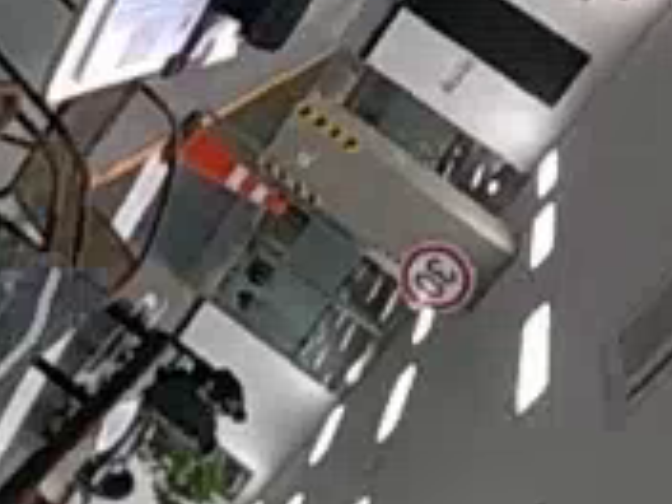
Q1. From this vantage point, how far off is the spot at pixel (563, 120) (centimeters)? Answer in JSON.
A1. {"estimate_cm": 851}

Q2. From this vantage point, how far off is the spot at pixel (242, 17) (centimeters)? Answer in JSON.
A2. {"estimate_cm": 139}

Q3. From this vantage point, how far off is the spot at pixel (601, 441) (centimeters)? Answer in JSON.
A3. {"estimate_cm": 399}

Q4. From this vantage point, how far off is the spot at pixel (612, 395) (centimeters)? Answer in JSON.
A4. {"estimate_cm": 419}

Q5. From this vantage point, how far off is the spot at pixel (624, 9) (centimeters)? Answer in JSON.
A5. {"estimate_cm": 802}

